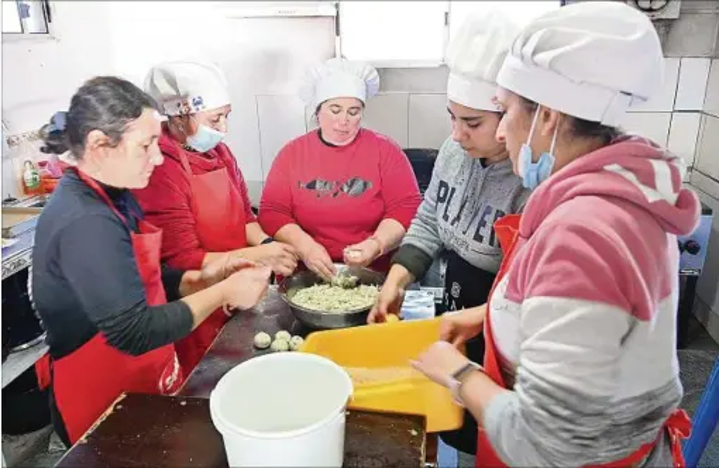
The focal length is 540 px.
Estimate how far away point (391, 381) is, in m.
1.32
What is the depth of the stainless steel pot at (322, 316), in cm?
143.7
